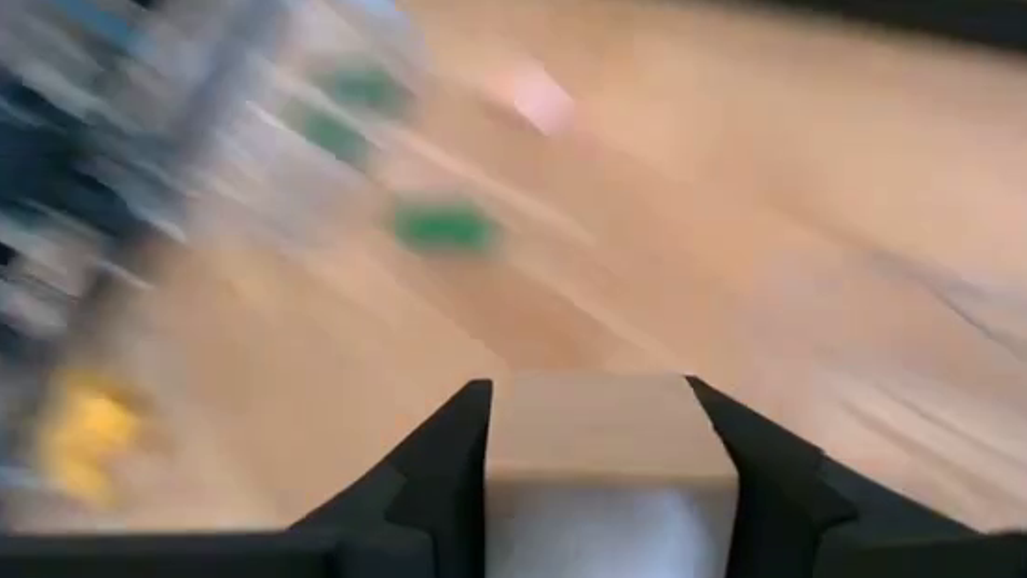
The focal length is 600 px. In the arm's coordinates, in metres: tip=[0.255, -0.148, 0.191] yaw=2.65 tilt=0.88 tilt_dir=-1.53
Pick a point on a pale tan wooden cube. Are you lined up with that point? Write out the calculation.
Pale tan wooden cube: at (593, 440)
Going straight down, the gripper lands at: (567, 411)
Error right in the image: about 0.015 m
Error up in the image: about -0.009 m
Image right, in the arm's axes = (cos(yaw), sin(yaw)) = (cos(2.65), sin(2.65)) = (-0.882, 0.472)
Image up, in the arm's axes = (-sin(yaw), cos(yaw)) = (-0.472, -0.882)
Move = error right * image right + error up * image up = 0.015 * (-0.882, 0.472) + (-0.009) * (-0.472, -0.882) = (-0.009, 0.015) m
Goal = tip + move = (0.255, -0.148) + (-0.009, 0.015) = (0.246, -0.133) m
Distance to move = sqrt((-0.009)^2 + 0.015^2) = 0.017 m
Lined up (within 0.02 m)? 0.017 < 0.02, so yes
